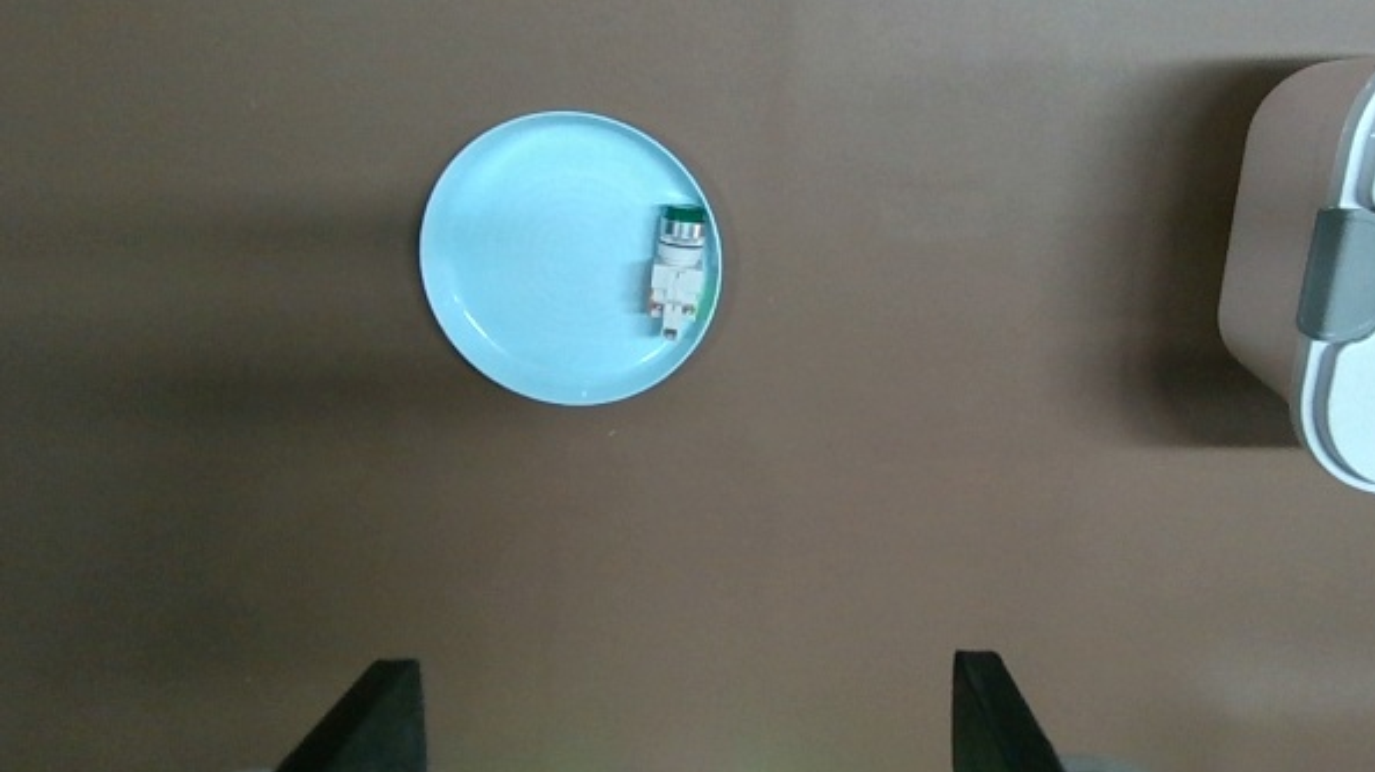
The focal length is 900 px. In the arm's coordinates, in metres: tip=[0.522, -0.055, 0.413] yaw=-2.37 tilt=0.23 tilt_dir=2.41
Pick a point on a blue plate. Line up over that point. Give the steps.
Blue plate: pixel (543, 216)
Going straight down, the gripper lands at: (721, 228)
Error right in the picture ~ -0.110 m
Error up in the picture ~ 0.010 m
Picture right, in the arm's axes = (cos(yaw), sin(yaw)) = (cos(-2.37), sin(-2.37)) = (-0.717, -0.697)
Picture up, in the arm's axes = (-sin(yaw), cos(yaw)) = (0.697, -0.717)
Move = error right * picture right + error up * picture up = -0.110 * (-0.717, -0.697) + 0.010 * (0.697, -0.717) = (0.086, 0.070) m
New position = tip + move = (0.522, -0.055) + (0.086, 0.070) = (0.608, 0.015) m
Distance to move = sqrt(0.086**2 + 0.070**2) = 0.111 m
Lined up before the move (within 0.02 m)? 0.111 >= 0.02, so no
